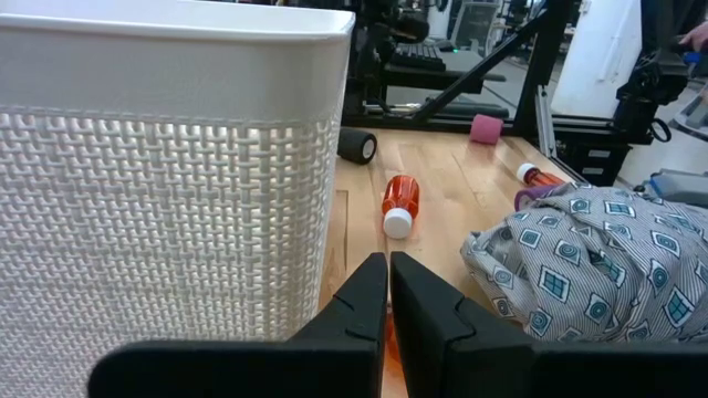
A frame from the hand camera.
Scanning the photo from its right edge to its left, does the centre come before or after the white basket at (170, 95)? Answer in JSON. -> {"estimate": "before"}
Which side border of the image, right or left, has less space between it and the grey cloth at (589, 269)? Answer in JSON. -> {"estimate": "right"}
